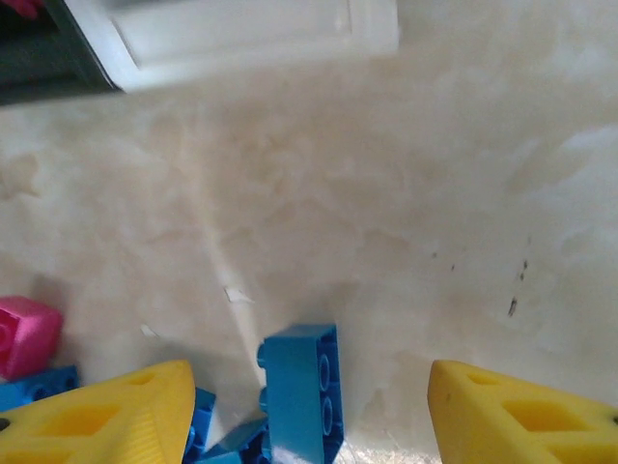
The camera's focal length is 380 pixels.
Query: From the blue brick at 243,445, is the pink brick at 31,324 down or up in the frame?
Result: Up
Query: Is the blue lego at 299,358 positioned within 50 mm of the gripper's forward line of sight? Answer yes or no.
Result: Yes
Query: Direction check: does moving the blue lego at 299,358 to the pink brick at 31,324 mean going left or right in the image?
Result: Left
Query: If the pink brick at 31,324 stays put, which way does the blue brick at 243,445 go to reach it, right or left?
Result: Left
